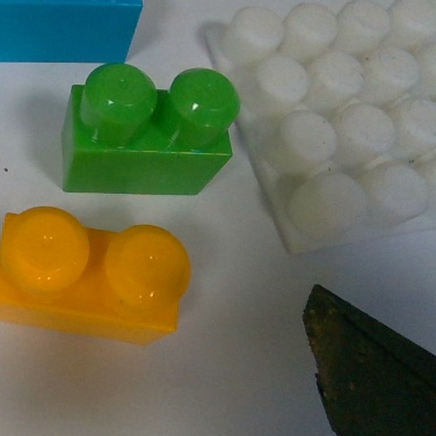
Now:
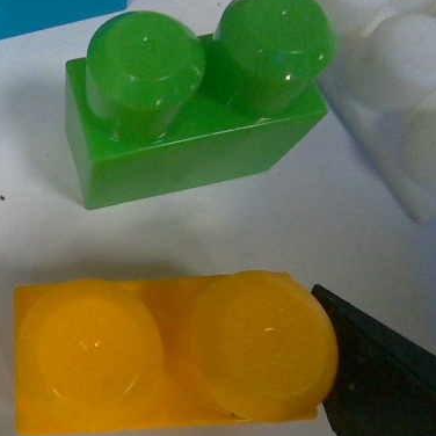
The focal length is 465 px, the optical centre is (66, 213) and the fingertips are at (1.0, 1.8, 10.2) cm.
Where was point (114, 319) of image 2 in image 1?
[65, 229]
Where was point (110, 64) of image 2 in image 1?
[98, 91]
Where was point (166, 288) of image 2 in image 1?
[100, 234]
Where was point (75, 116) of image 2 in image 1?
[70, 122]
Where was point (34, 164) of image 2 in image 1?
[34, 152]
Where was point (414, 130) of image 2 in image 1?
[299, 190]
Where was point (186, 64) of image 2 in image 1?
[144, 101]
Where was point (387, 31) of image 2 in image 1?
[290, 119]
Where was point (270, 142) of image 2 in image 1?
[195, 169]
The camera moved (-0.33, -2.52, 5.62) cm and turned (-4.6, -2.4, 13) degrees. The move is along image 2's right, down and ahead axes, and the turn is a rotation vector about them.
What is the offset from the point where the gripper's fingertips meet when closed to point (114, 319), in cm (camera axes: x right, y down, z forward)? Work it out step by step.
In image 1: (65, 229)
Lens distortion: small
With the camera's turn undone = (65, 229) rotated by (4.6, 2.4, -13) degrees = (84, 190)
Parallax in y = 190 - 319 = -129 px
Pixels from centre = 190 - 213 = -23 px
Depth = (focal length × move down - pixels from centre × move ahead) / parallax = (465 × (-2.52) - (-23) × 5.62) / (-129) = (-1171.8 - (-129.26)) / (-129) = -1042.54 / (-129) = 8.1 cm
Right of the camera = (x - centre x) × depth / focal length = (114 - 66) × 8.1 / 465 = 0.8 cm
Down from the camera = (y - centre y) × depth / focal length = (319 - 213) × 8.1 / 465 = 1.8 cm
From the fingertips = (right, down, depth) - fingertips = (0.8, 1.8, 8.1) - (1.0, 1.8, 10.2) = (-0.2, 0.0, -2.1) cm
Between the fingers? maybe
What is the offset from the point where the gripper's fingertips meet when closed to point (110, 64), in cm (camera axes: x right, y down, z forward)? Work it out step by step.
In image 1: (98, 91)
Lens distortion: small
With the camera's turn undone = (98, 91) rotated by (4.6, 2.4, -13) degrees = (85, 44)
Parallax in x = 85 - 110 = -25 px
Pixels from centre = 85 - 66 = 19 px
Depth = (focal length × move right - pixels from centre × move ahead) / parallax = (465 × (-0.33) - 19 × 5.62) / (-25) = (-153.45 - 106.78) / (-25) = -260.23 / (-25) = 10.4 cm
Right of the camera = (x - centre x) × depth / focal length = (110 - 66) × 10.4 / 465 = 1.0 cm
Down from the camera = (y - centre y) × depth / focal length = (64 - 213) × 10.4 / 465 = -3.3 cm
From the fingertips = (right, down, depth) - fingertips = (1.0, -3.3, 10.4) - (1.0, 1.8, 10.2) = (0.0, -5.1, 0.2) cm
Between the fingers? no
